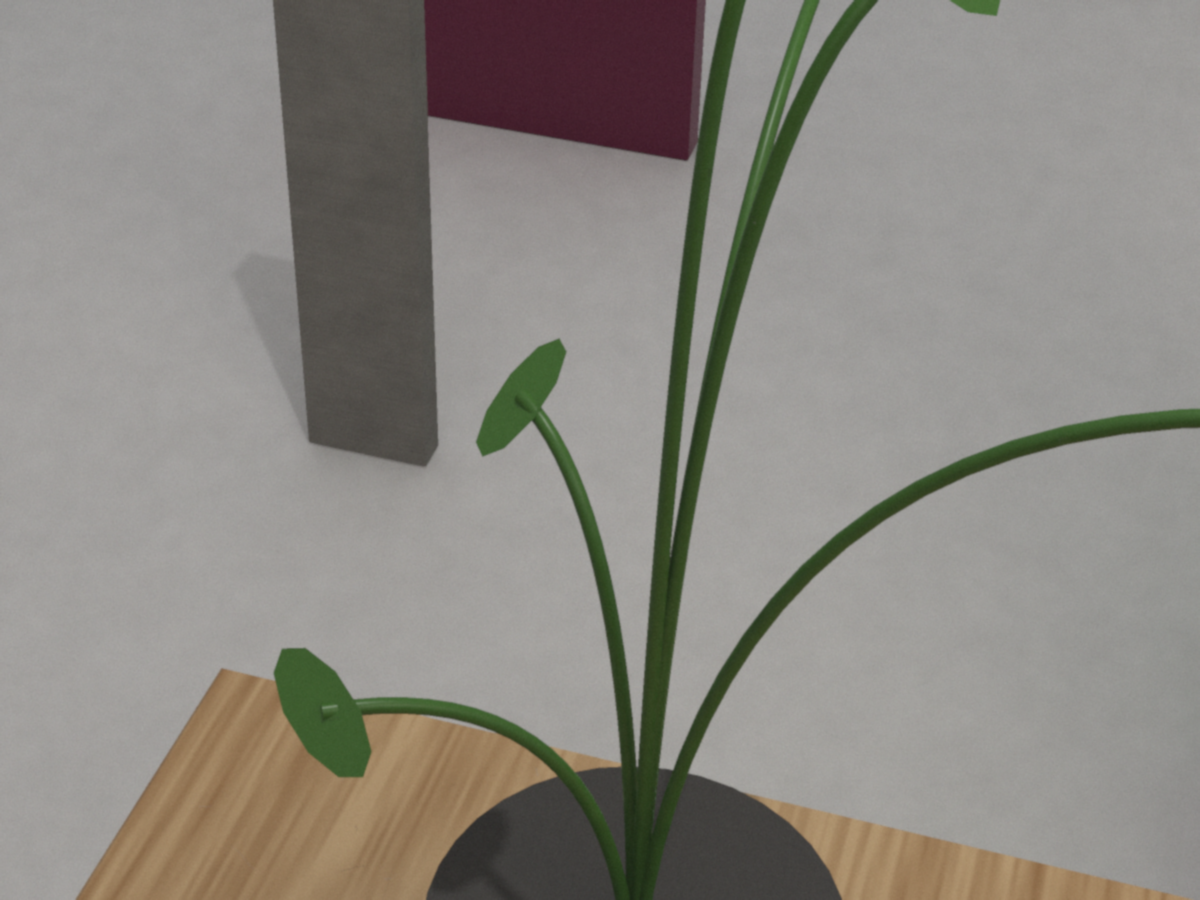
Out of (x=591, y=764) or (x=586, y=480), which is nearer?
(x=591, y=764)

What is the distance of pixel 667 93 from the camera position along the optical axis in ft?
8.391

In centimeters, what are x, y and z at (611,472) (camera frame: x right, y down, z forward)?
(1.2, 2.3, 212.9)

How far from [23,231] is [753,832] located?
202.5 cm

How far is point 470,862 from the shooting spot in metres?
0.585

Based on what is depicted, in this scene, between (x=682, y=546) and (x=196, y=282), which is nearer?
(x=682, y=546)

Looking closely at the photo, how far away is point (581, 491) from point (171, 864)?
0.935 ft

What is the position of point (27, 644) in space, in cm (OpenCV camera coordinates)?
(-52.5, 17.8, 191.5)

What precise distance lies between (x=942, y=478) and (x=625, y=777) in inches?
5.46

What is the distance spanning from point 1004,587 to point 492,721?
156.0cm

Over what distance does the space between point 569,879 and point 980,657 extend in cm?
139.8

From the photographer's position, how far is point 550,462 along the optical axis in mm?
2139

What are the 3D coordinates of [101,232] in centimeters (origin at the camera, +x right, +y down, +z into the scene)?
(-58.6, -25.6, 245.5)

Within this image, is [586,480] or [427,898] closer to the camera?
[427,898]

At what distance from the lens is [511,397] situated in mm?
520

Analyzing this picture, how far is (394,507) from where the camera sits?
81.81 inches

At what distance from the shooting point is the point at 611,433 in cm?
217.9

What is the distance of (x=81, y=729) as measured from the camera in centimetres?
183.3

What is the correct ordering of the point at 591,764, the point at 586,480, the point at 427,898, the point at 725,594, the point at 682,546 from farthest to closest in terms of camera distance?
the point at 586,480, the point at 725,594, the point at 591,764, the point at 427,898, the point at 682,546

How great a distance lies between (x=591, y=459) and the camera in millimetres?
2144

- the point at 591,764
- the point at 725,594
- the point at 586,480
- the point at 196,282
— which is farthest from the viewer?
the point at 196,282

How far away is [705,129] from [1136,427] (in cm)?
10.6

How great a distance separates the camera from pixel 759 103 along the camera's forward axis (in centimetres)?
273.1
